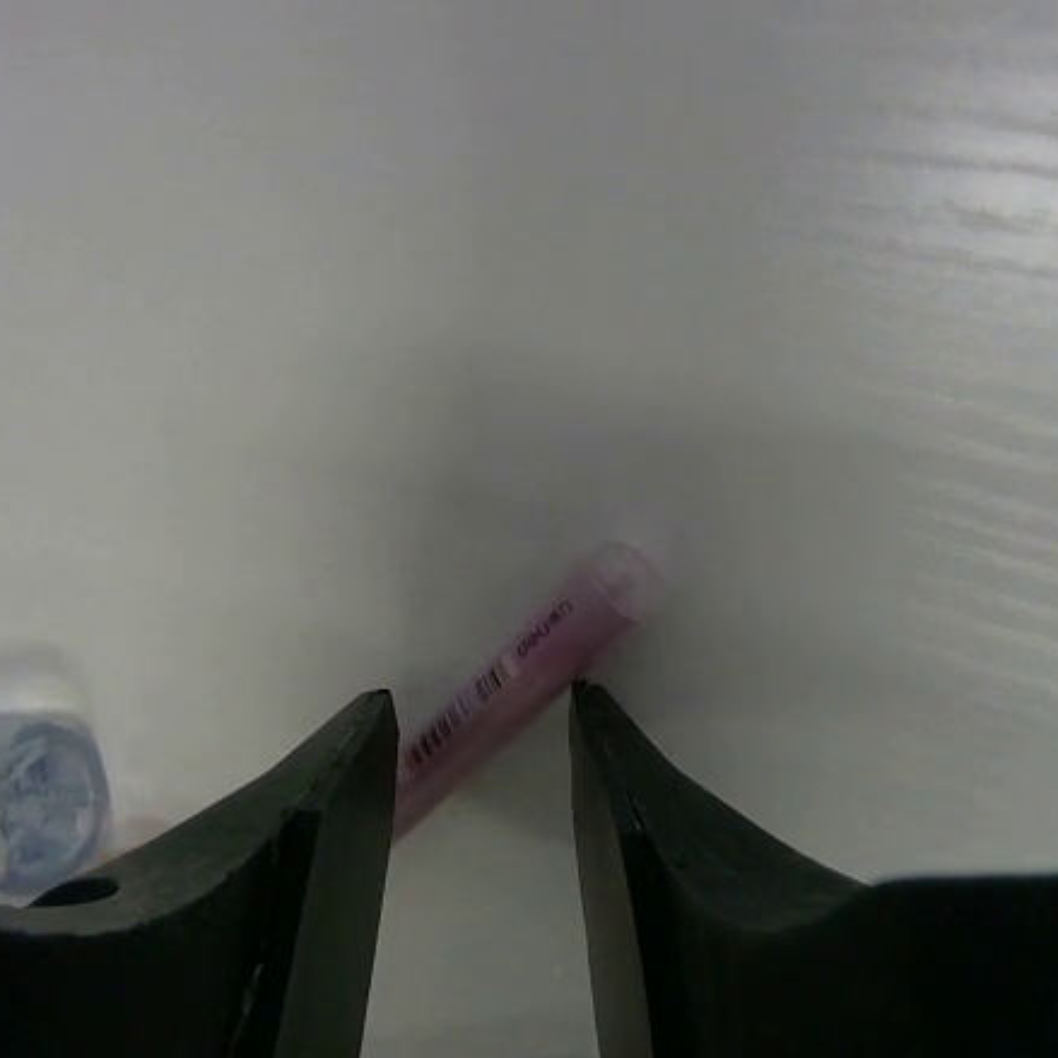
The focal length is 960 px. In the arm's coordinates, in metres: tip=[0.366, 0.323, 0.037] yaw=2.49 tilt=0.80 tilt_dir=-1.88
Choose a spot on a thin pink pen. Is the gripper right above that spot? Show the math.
Thin pink pen: at (521, 668)
Going straight down, the gripper lands at: (489, 703)
Error right in the picture ≈ 0.005 m
Error up in the picture ≈ 0.006 m
Picture right, in the arm's axes = (cos(yaw), sin(yaw)) = (cos(2.49), sin(2.49)) = (-0.795, 0.606)
Picture up, in the arm's axes = (-sin(yaw), cos(yaw)) = (-0.606, -0.795)
Move = error right · picture right + error up · picture up = 0.005 · (-0.795, 0.606) + 0.006 · (-0.606, -0.795) = (-0.008, -0.002) m
New position = tip + move = (0.366, 0.323) + (-0.008, -0.002) = (0.358, 0.321) m
Length of the move = √((-0.008)² + (-0.002)²) = 0.008 m
Lined up (within 0.02 m)? 0.008 < 0.02, so yes
